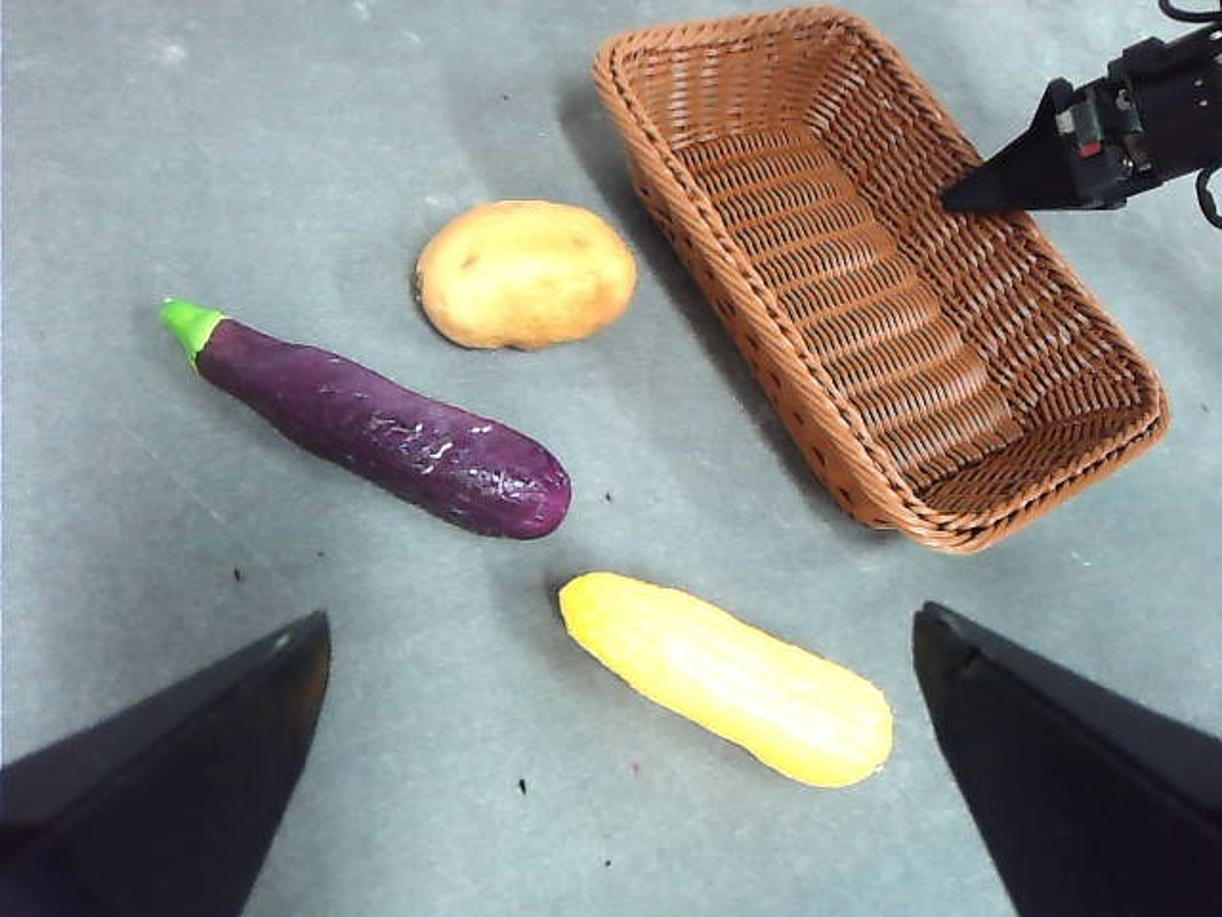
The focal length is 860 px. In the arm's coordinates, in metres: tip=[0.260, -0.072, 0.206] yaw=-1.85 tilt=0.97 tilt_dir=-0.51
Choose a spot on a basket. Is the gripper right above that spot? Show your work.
Basket: at (705, 249)
Spot straight below the gripper: (448, 849)
Error right in the image ≈ 0.079 m
Error up in the image ≈ 0.237 m
Image right, in the arm's axes = (cos(yaw), sin(yaw)) = (cos(-1.85), sin(-1.85)) = (-0.276, -0.961)
Image up, in the arm's axes = (-sin(yaw), cos(yaw)) = (0.961, -0.276)
Move = error right × image right + error up × image up = 0.079 × (-0.276, -0.961) + 0.237 × (0.961, -0.276) = (0.206, -0.141) m
Goal = tip + move = (0.260, -0.072) + (0.206, -0.141) = (0.466, -0.213) m
Length of the move = √(0.206² + (-0.141)²) = 0.250 m
Lined up (within 0.02 m)? 0.250 ≥ 0.02, so no
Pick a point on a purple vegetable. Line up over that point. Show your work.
Purple vegetable: at (382, 426)
Spot straight below the gripper: (448, 849)
Error right in the image ≈ -0.043 m
Error up in the image ≈ 0.133 m
Image right, in the arm's axes = (cos(yaw), sin(yaw)) = (cos(-1.85), sin(-1.85)) = (-0.276, -0.961)
Image up, in the arm's axes = (-sin(yaw), cos(yaw)) = (0.961, -0.276)
Move = error right × image right + error up × image up = -0.043 × (-0.276, -0.961) + 0.133 × (0.961, -0.276) = (0.140, 0.005) m
Goal = tip + move = (0.260, -0.072) + (0.140, 0.005) = (0.400, -0.067) m
Length of the move = √(0.140² + 0.005²) = 0.140 m
Lined up before the move (within 0.02 m)? 0.140 ≥ 0.02, so no
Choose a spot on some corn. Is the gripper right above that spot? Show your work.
Corn: at (724, 679)
Spot straight below the gripper: (448, 849)
Error right in the image ≈ 0.086 m
Error up in the image ≈ 0.053 m
Image right, in the arm's axes = (cos(yaw), sin(yaw)) = (cos(-1.85), sin(-1.85)) = (-0.276, -0.961)
Image up, in the arm's axes = (-sin(yaw), cos(yaw)) = (0.961, -0.276)
Move = error right × image right + error up × image up = 0.086 × (-0.276, -0.961) + 0.053 × (0.961, -0.276) = (0.027, -0.097) m
Goal = tip + move = (0.260, -0.072) + (0.027, -0.097) = (0.287, -0.169) m
Length of the move = √(0.027² + (-0.097)²) = 0.101 m
Lined up (within 0.02 m)? 0.101 ≥ 0.02, so no
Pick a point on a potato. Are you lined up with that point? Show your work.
Potato: at (524, 274)
Spot straight below the gripper: (448, 849)
Error right in the image ≈ 0.001 m
Error up in the image ≈ 0.208 m
Image right, in the arm's axes = (cos(yaw), sin(yaw)) = (cos(-1.85), sin(-1.85)) = (-0.276, -0.961)
Image up, in the arm's axes = (-sin(yaw), cos(yaw)) = (0.961, -0.276)
Move = error right × image right + error up × image up = 0.001 × (-0.276, -0.961) + 0.208 × (0.961, -0.276) = (0.200, -0.058) m
Goal = tip + move = (0.260, -0.072) + (0.200, -0.058) = (0.460, -0.130) m
Length of the move = √(0.200² + (-0.058)²) = 0.208 m
Lined up (within 0.02 m)? 0.208 ≥ 0.02, so no
